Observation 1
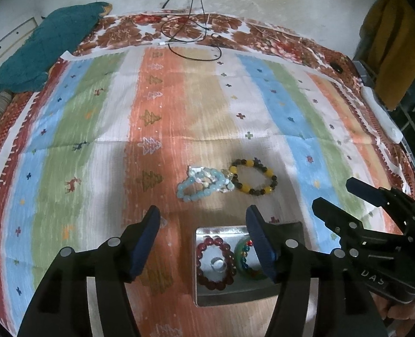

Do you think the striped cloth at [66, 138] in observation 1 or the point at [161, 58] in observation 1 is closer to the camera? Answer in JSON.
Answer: {"value": "striped cloth at [66, 138] in observation 1"}
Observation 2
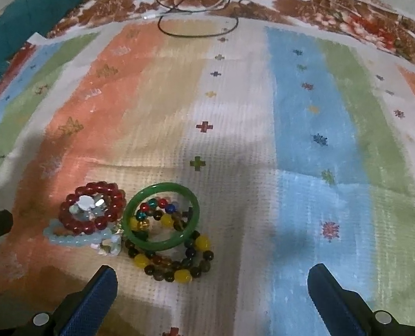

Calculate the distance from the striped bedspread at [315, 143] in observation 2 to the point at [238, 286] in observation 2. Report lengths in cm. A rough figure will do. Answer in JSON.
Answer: {"value_cm": 19}
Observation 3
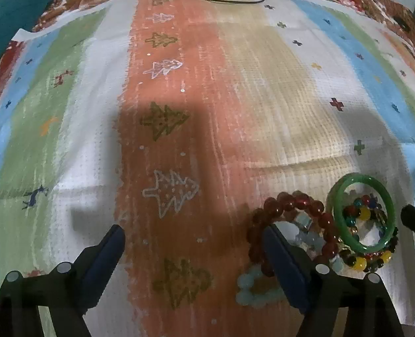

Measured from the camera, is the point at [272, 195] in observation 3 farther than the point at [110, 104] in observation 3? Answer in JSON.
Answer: {"value": false}
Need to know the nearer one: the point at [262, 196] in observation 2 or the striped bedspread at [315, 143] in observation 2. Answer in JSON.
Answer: {"value": "point at [262, 196] in observation 2"}
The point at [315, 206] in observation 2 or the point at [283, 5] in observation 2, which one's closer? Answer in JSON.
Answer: {"value": "point at [315, 206] in observation 2"}
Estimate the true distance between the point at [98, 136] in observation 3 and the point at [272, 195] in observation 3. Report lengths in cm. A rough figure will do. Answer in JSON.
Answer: {"value_cm": 16}
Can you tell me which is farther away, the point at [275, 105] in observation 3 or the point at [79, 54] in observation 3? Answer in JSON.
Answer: {"value": "point at [79, 54] in observation 3"}
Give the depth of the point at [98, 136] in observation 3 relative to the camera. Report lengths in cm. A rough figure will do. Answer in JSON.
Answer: {"value_cm": 16}
